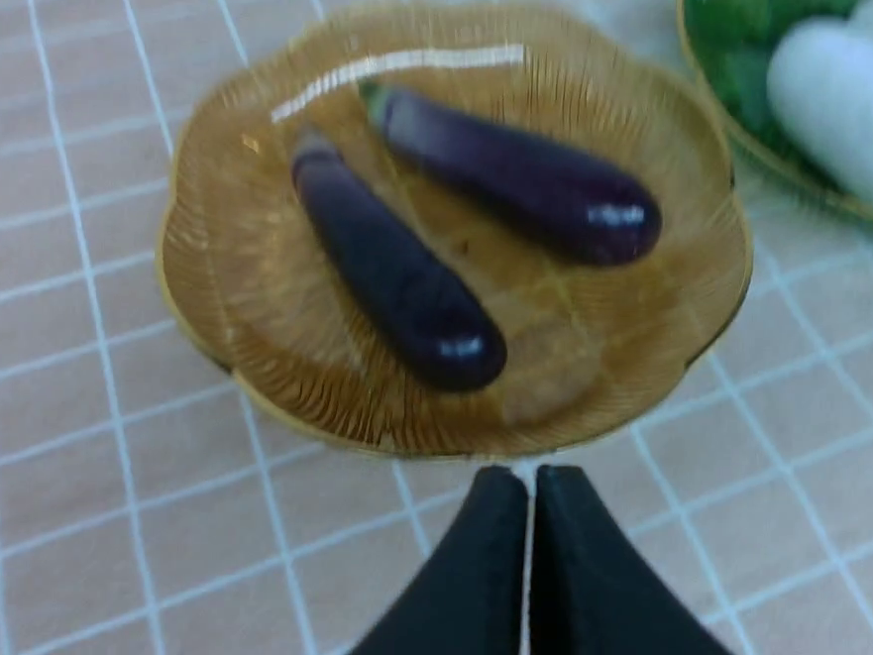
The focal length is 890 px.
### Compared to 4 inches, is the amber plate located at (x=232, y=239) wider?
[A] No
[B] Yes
B

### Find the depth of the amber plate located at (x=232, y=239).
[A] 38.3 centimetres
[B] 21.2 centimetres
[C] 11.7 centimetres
A

